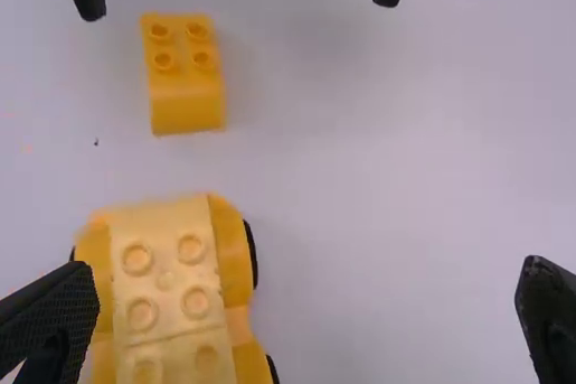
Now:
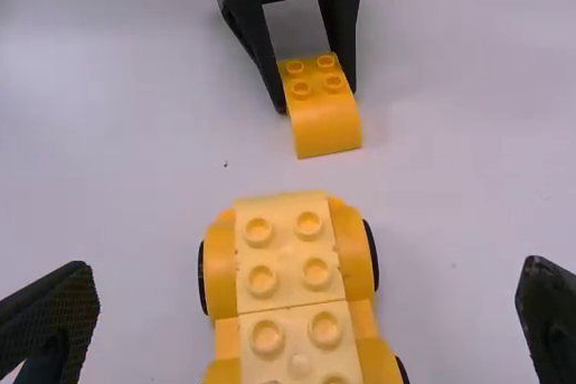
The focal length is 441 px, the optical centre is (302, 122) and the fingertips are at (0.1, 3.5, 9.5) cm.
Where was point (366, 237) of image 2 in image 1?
[246, 240]
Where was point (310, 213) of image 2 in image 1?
[191, 235]
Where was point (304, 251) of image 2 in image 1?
[185, 278]
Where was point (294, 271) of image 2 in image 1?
[175, 299]
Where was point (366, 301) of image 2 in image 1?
[243, 307]
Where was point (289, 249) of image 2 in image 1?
[169, 275]
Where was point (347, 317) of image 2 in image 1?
[226, 342]
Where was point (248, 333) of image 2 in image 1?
[126, 372]
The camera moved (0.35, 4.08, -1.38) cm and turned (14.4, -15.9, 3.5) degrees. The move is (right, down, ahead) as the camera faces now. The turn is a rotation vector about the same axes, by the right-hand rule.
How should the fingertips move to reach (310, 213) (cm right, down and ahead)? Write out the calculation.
Same point in image 1: (191, 235)
Lens distortion: small
With the camera's turn undone = (191, 235) rotated by (-14.4, 15.9, -3.5) degrees = (322, 363)
Disparity in y = 363 - 213 = 150 px
Pixels from centre = 363 - 122 = 241 px
Depth = (focal length × move down - pixels from centre × move ahead) / disparity = (441 × 4.08 - 241 × (-1.38)) / 150 = (1799.28 - (-332.58)) / 150 = 2131.86 / 150 = 14.2 cm
Right of the camera = (x - centre x) × depth / focal length = (310 - 302) × 14.2 / 441 = 0.3 cm
Down from the camera = (y - centre y) × depth / focal length = (213 - 122) × 14.2 / 441 = 2.9 cm
Offset = (right, down, depth) - fingertips = (0.3, 2.9, 14.2) - (0.1, 3.5, 9.5) = (0.2, -0.6, 4.7) cm
If I closed now, would that point be between the fingertips? no
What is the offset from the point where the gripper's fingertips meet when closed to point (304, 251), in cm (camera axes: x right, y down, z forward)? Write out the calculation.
Same point in image 1: (185, 278)
Lens distortion: small
With the camera's turn undone = (185, 278) rotated by (-14.4, 15.9, -3.5) degrees = (318, 414)
Disparity in y = 414 - 251 = 163 px
Pixels from centre = 414 - 122 = 292 px
Depth = (focal length × move down - pixels from centre × move ahead) / disparity = (441 × 4.08 - 292 × (-1.38)) / 163 = (1799.28 - (-402.96)) / 163 = 2202.24 / 163 = 13.5 cm
Right of the camera = (x - centre x) × depth / focal length = (304 - 302) × 13.5 / 441 = 0.1 cm
Down from the camera = (y - centre y) × depth / focal length = (251 - 122) × 13.5 / 441 = 3.9 cm
Offset = (right, down, depth) - fingertips = (0.1, 3.9, 13.5) - (0.1, 3.5, 9.5) = (0.0, 0.4, 4.0) cm
If I closed now, would that point be between the fingertips? no
